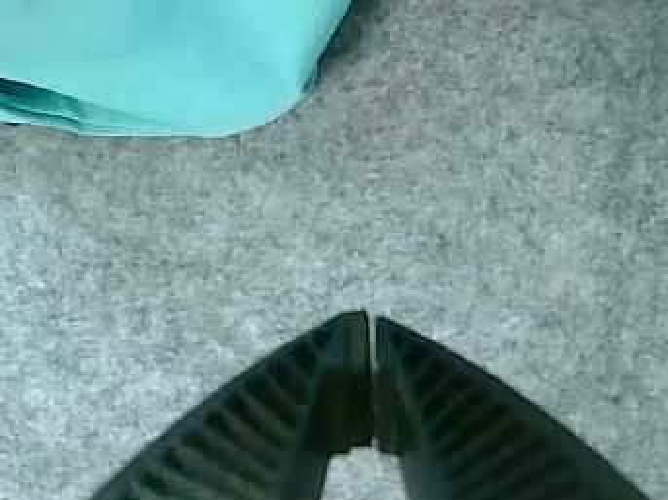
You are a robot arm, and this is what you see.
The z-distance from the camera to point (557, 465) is 10cm.
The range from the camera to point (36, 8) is 21cm.
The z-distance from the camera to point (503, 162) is 22cm.
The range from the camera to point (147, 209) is 26cm.
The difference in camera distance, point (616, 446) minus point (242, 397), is 11cm.
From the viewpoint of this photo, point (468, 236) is 23cm away.
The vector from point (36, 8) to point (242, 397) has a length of 13cm.
